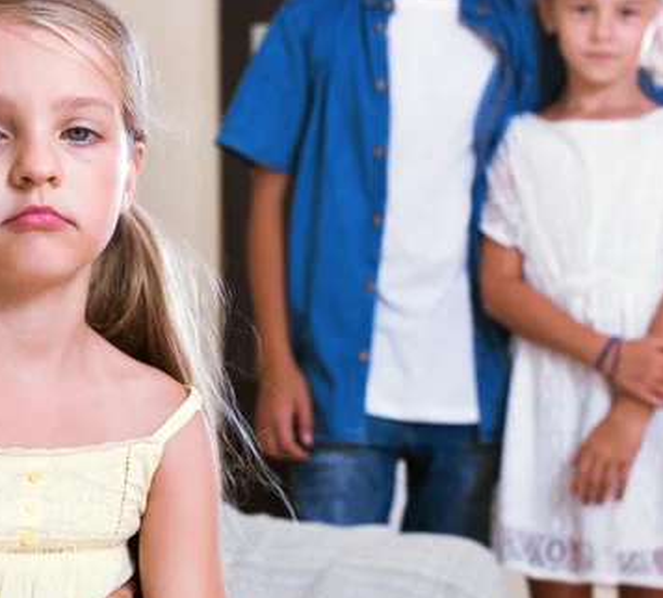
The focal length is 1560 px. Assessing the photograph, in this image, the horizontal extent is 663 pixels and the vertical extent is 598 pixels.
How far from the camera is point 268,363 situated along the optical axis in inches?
88.6

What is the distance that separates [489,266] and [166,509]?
1.28 meters

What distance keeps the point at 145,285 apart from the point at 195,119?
11.1ft

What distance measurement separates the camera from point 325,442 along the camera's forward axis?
220cm

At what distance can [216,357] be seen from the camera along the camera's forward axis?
1186 mm

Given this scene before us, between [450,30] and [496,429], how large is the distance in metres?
0.57

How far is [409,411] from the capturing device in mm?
2174

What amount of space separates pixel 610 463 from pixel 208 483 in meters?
1.26

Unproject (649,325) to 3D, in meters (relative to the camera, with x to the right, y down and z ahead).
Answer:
(0.44, 0.04, 2.18)

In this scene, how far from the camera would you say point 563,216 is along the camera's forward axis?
7.19ft

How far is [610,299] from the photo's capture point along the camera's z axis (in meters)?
2.18

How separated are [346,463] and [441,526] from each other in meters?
0.16

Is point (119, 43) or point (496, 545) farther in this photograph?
point (496, 545)

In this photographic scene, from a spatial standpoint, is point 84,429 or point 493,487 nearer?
point 84,429

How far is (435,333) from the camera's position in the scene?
219 cm

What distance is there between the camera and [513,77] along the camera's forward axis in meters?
2.24

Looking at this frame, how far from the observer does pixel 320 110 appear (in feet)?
7.45

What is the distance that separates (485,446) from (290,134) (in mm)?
530

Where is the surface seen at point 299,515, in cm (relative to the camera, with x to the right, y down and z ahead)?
(-5, 32, 235)

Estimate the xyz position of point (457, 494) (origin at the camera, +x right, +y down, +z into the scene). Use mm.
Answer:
(177, 275, 2214)
